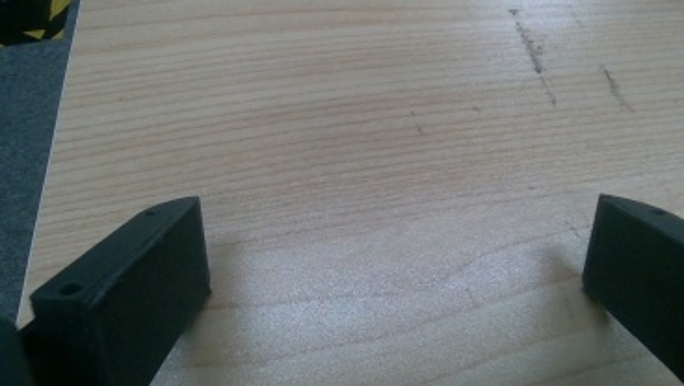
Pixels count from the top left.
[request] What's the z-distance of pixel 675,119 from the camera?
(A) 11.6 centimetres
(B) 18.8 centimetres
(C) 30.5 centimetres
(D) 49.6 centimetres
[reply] A
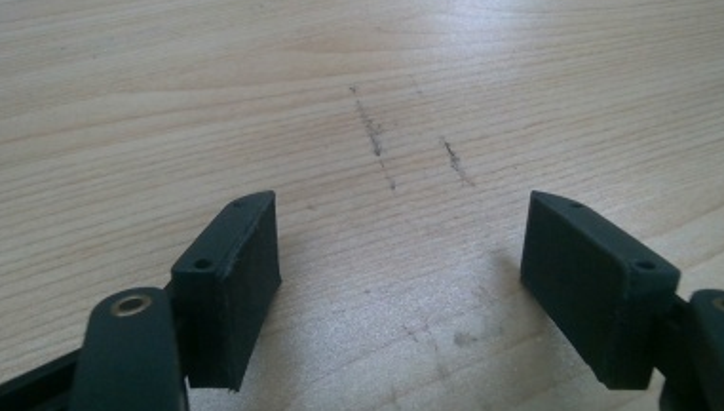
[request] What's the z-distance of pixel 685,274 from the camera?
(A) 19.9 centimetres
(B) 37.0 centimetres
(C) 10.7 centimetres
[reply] C
